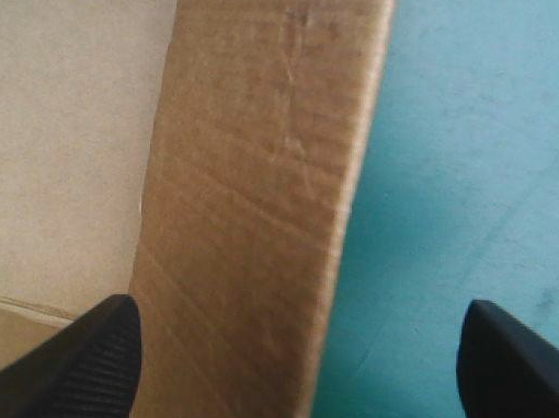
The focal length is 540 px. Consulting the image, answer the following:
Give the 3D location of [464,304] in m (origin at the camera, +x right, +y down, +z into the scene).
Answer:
(0.072, 0.037, 0.210)

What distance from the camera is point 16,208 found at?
0.745ft

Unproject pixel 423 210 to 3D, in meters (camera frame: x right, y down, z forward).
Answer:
(0.055, 0.001, 0.207)

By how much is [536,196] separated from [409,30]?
78mm

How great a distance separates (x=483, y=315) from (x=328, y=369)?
124 millimetres

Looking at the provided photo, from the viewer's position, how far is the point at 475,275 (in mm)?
208

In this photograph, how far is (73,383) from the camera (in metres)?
0.091

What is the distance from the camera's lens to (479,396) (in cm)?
11.0

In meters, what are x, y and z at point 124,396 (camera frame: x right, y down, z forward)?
(-0.032, 0.038, 0.114)

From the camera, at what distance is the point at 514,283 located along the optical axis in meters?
0.207

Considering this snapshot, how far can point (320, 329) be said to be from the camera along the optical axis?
10.4 cm

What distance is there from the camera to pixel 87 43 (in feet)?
0.696

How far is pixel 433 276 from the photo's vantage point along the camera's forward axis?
0.210m

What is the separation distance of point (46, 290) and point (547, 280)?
0.656ft

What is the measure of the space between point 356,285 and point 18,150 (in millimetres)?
147

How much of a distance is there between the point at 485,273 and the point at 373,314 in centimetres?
4.6

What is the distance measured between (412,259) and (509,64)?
0.081 m

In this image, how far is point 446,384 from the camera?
8.49 inches
